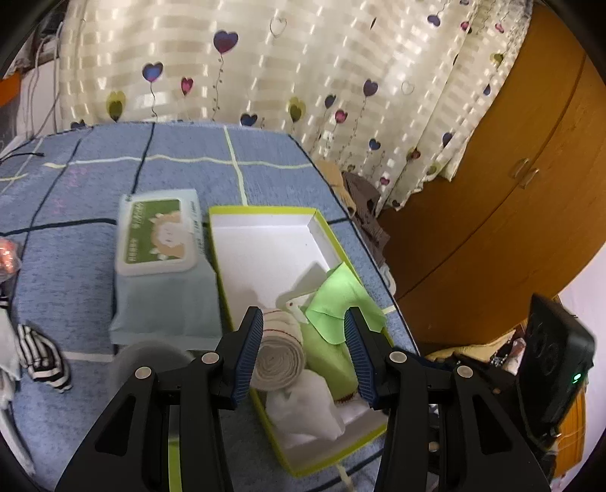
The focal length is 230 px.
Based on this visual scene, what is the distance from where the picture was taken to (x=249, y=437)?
5.85 inches

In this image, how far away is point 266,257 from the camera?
0.277m

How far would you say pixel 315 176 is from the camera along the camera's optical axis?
429mm

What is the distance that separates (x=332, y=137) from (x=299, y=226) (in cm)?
51.7

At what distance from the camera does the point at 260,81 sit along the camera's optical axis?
445 mm

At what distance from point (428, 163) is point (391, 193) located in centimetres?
21.7

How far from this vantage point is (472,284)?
732mm

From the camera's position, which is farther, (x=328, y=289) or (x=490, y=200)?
(x=490, y=200)

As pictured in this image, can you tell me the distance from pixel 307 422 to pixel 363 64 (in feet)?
2.538

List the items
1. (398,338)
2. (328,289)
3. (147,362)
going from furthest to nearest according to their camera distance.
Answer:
1. (398,338)
2. (328,289)
3. (147,362)

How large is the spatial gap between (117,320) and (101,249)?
11.6 cm

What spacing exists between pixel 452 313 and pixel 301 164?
856mm

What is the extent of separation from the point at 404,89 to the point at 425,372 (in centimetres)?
82.6

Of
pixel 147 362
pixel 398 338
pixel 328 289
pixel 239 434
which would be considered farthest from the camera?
pixel 398 338

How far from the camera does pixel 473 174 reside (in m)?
0.679

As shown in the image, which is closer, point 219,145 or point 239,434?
point 239,434

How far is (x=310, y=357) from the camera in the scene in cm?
18.9

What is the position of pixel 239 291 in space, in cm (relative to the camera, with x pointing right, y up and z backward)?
(-6.4, -3.9, -23.4)

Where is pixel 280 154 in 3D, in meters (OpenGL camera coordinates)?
(-0.043, 0.204, -0.450)

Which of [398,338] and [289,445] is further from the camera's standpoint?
[398,338]

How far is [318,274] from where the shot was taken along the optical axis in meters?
0.295

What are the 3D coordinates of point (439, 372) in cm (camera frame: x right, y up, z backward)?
(5.3, -4.6, -6.9)

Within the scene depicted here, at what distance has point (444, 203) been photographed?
81.2cm
